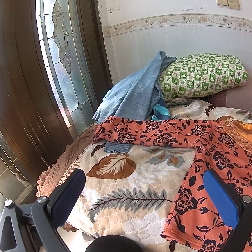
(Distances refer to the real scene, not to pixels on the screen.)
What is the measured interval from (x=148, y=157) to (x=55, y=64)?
828 millimetres

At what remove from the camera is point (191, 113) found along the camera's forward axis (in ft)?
1.963

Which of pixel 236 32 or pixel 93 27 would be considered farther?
pixel 93 27

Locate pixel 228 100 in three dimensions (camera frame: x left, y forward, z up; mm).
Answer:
(-560, 601, 149)

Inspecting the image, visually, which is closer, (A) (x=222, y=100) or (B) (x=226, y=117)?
(B) (x=226, y=117)

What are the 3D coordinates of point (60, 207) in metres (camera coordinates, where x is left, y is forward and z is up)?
(0.044, 0.072, -0.052)

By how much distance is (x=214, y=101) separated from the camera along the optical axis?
664mm

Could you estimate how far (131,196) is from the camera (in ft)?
1.097

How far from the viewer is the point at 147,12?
82.4 centimetres

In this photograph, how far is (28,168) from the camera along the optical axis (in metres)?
0.682

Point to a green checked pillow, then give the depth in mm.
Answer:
(203, 76), 583 mm

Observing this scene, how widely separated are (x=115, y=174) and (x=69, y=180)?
1.073ft

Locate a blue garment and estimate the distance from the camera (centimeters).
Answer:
[135,96], 64.3 centimeters

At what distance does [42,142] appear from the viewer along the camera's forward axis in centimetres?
76.3

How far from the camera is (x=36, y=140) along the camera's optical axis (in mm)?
727

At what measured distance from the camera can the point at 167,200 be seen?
298 mm

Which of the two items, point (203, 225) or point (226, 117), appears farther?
point (226, 117)

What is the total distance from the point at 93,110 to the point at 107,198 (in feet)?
2.994

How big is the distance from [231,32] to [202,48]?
274 mm
